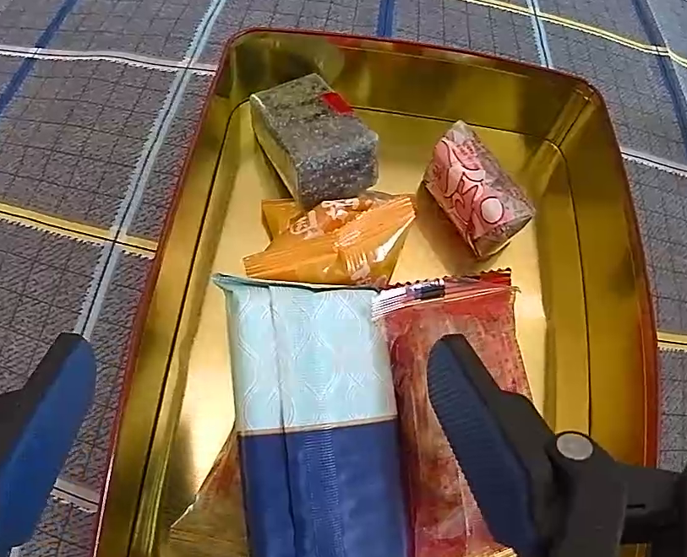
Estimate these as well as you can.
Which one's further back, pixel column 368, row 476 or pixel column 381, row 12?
Pixel column 381, row 12

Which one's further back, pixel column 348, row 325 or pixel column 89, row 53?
Pixel column 89, row 53

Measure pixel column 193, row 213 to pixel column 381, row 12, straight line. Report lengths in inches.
7.4 inches

